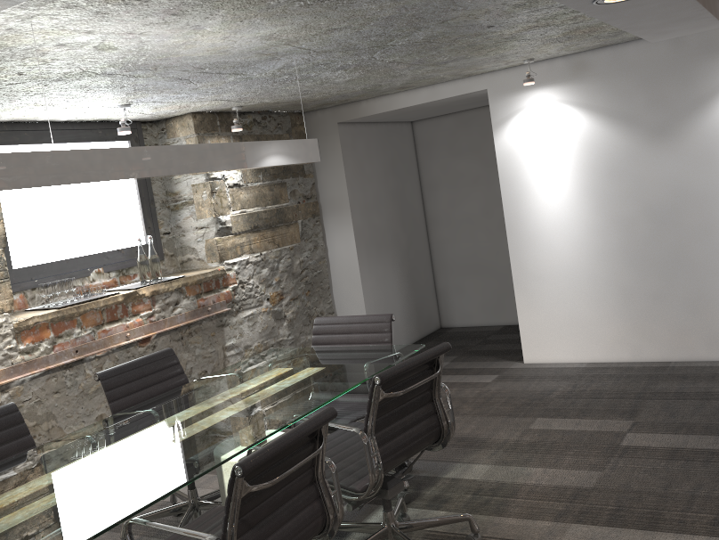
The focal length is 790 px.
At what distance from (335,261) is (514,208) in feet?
5.29

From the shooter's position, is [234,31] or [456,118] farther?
[456,118]

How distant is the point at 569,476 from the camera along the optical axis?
12.2 ft

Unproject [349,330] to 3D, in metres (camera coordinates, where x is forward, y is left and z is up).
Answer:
(4.01, 0.05, -0.30)

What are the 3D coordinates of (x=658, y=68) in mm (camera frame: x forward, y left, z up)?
(5107, -1932, 1302)

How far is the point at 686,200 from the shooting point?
16.9ft

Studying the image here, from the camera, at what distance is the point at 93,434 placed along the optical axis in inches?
117

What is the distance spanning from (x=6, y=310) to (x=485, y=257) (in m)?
4.52

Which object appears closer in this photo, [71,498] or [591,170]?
[71,498]

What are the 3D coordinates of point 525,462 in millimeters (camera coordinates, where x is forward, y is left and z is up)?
(3979, -828, -957)

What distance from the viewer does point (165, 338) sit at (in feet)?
16.1

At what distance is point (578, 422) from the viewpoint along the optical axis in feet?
14.6

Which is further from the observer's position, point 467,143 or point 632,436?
point 467,143

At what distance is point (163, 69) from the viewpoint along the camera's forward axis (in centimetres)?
363

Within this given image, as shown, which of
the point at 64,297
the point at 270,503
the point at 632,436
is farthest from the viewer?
the point at 64,297

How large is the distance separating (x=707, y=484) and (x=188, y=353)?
3.13 metres

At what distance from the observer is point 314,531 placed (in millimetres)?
2414

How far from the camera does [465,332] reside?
733 cm

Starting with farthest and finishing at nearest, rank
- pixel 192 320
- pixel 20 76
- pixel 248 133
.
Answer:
pixel 248 133 → pixel 192 320 → pixel 20 76

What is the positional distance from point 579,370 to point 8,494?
403 centimetres

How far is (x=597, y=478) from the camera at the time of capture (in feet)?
12.0

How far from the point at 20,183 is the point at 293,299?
12.5 feet

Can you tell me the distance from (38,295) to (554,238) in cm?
345
